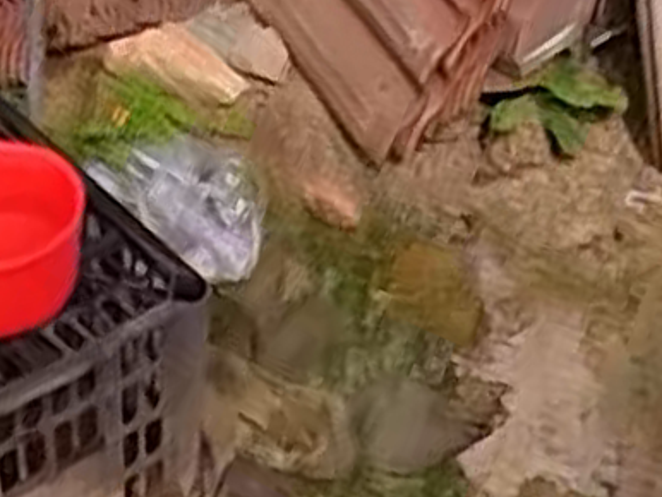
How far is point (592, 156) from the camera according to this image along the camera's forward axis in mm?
1820

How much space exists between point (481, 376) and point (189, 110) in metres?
0.589

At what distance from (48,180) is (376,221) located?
67.1cm

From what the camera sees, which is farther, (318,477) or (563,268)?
(563,268)

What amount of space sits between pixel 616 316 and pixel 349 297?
32.7 centimetres

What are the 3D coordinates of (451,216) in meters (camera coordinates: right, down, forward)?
(0.163, -0.044, 1.751)

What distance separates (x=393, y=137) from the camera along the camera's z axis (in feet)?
5.748

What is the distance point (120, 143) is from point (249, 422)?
18.51 inches

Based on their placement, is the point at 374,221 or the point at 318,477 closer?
the point at 318,477

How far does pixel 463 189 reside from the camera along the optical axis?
1813 mm

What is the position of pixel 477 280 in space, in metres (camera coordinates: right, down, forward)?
(0.188, 0.040, 1.678)

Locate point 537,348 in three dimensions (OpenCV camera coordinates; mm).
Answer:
(246, 119, 1566)

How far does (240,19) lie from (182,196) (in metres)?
0.388

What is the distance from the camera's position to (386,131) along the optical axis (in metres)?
1.754

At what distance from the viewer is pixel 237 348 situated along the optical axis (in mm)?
1553

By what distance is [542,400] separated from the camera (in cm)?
149.2

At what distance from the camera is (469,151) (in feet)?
5.951

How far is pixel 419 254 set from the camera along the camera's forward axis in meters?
1.698

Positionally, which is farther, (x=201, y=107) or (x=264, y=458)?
(x=201, y=107)

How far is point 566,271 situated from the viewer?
1689mm

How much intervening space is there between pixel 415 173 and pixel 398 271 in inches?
7.77
